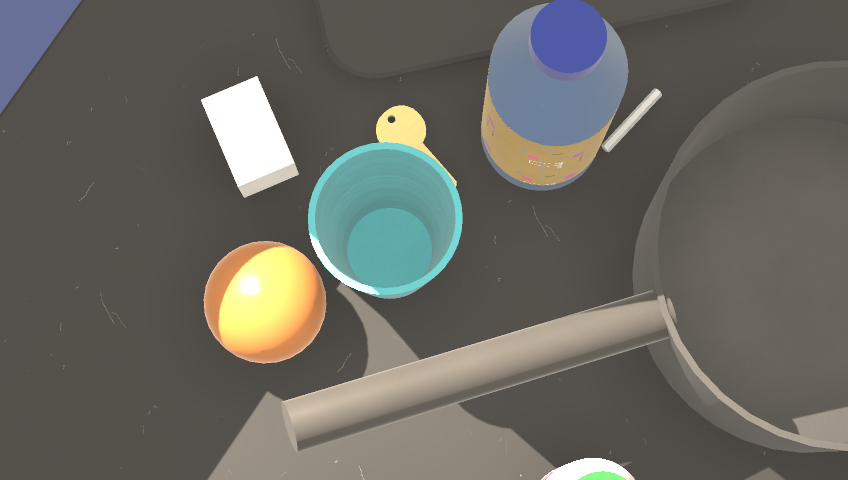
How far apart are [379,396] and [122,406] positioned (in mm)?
173

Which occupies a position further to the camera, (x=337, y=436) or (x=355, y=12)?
(x=355, y=12)

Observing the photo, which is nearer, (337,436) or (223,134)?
(337,436)

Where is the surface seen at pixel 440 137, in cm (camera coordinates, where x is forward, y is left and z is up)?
(89.8, -0.8, 5.0)

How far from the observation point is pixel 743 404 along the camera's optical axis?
0.874 meters

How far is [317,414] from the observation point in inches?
29.71

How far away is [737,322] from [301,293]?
0.691ft

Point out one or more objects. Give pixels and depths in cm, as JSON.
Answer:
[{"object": "ball", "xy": [265, 302], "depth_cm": 82.9}]

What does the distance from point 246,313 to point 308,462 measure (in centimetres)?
8.9

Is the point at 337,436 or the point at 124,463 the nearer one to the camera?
the point at 337,436

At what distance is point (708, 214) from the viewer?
88.8 centimetres

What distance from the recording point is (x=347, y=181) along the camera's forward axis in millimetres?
823

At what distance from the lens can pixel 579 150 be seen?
80.8 centimetres

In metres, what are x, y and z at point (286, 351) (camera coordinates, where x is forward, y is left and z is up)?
(0.843, 0.063, -0.051)

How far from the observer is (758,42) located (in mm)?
905

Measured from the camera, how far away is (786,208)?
2.914 feet

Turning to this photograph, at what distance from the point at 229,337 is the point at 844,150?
31.0cm

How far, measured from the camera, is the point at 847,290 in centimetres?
88.2
